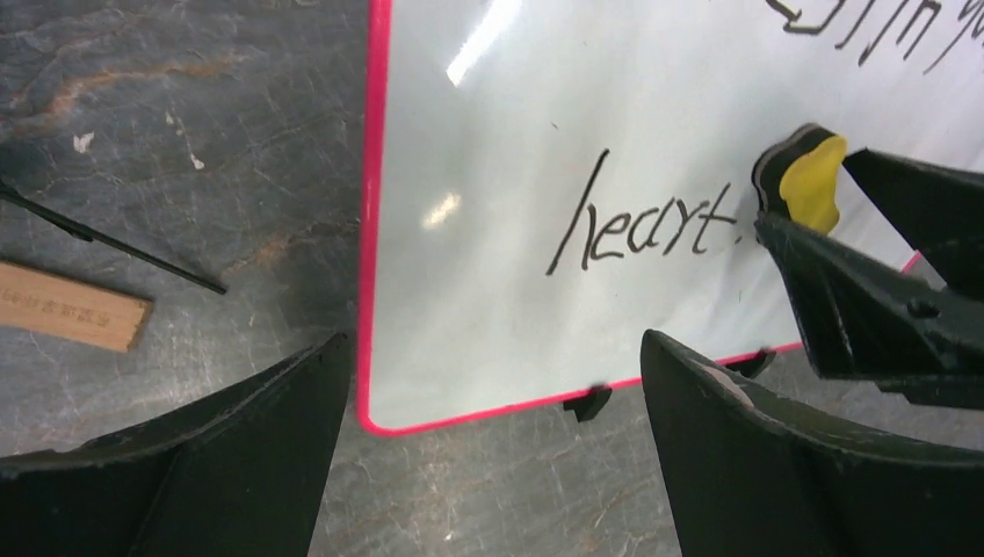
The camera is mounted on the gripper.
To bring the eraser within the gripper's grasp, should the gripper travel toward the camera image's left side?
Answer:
no
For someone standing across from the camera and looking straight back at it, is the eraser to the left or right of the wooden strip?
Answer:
left
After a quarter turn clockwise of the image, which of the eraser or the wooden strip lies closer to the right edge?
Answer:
the eraser
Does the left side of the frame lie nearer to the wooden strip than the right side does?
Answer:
yes
